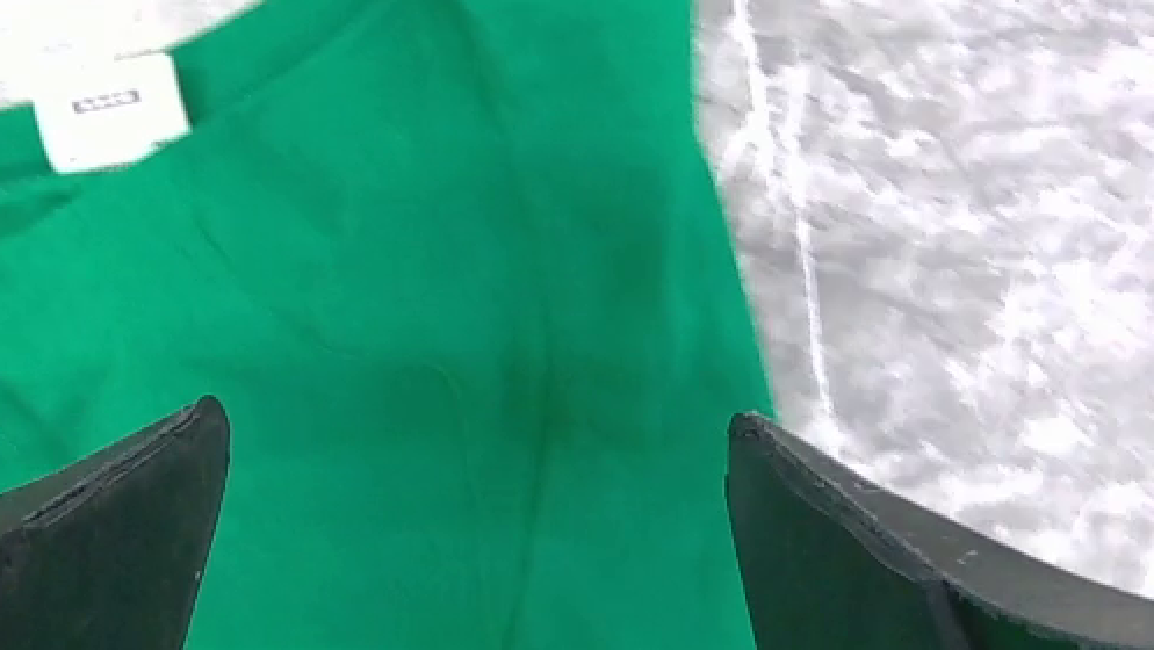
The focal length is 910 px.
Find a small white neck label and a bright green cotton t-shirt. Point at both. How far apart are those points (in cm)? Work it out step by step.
Small white neck label: pixel (114, 112), depth ≈ 21.0 cm
Bright green cotton t-shirt: pixel (467, 224), depth ≈ 22.7 cm
Gap across the image ≈ 8.5 cm
Depth gap = 22.7 - 21.0 = 1.7 cm
Straight-line distance = √(gap across the image² + depth gap²) = √(8.5² + 1.7²) = 8.7 cm
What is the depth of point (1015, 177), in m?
0.262
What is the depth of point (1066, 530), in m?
0.273
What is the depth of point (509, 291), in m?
0.229
